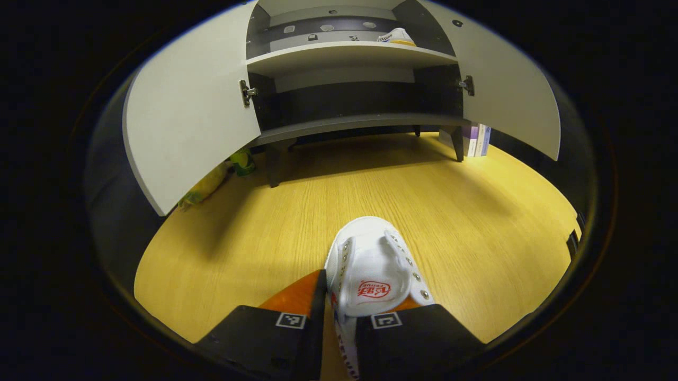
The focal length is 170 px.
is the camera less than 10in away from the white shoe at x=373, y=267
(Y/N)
Y
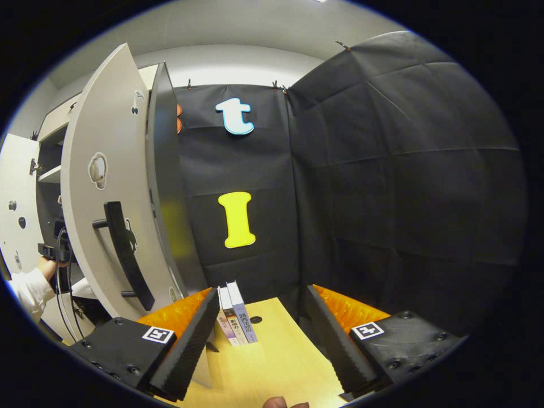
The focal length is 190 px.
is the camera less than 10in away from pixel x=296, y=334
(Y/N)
N
